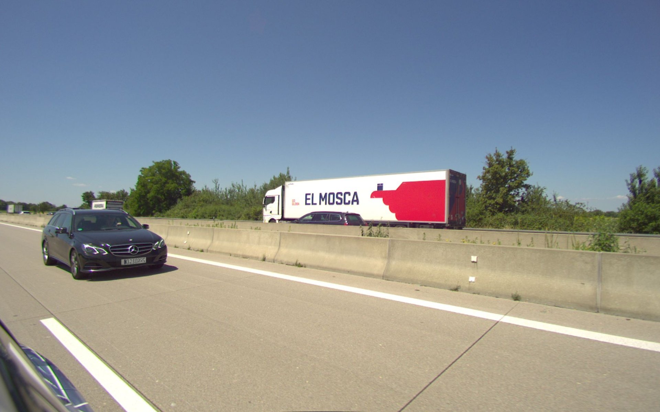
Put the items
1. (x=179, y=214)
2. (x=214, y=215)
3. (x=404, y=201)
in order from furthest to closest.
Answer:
(x=179, y=214) → (x=214, y=215) → (x=404, y=201)

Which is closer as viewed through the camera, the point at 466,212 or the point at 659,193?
the point at 466,212

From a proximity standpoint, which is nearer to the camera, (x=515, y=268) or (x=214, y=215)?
(x=515, y=268)

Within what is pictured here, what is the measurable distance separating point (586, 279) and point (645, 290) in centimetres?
63

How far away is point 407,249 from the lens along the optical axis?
6.89m

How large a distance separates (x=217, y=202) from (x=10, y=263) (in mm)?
54067

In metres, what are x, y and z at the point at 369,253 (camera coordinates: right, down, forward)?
(0.99, 1.04, 7.57)

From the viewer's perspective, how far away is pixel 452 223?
1853 centimetres

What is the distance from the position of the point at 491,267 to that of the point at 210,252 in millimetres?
8627

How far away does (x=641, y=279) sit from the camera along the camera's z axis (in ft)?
15.3

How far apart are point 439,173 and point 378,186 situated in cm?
401

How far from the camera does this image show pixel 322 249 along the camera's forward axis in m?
8.46

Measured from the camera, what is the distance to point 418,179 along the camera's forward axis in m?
20.0

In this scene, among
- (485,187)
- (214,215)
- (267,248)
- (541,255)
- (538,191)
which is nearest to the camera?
(541,255)

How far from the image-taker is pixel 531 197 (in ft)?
97.9

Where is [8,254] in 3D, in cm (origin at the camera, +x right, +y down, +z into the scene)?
(-1100, 166, 1191)

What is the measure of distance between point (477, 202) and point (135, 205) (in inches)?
3117

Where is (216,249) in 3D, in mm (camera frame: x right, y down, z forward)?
(-3606, 1437, 11394)

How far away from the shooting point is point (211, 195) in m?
65.6

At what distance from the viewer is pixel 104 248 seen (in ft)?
32.9

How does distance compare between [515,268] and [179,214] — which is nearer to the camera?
[515,268]

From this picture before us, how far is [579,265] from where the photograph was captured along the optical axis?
511 cm

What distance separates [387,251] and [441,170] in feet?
43.6
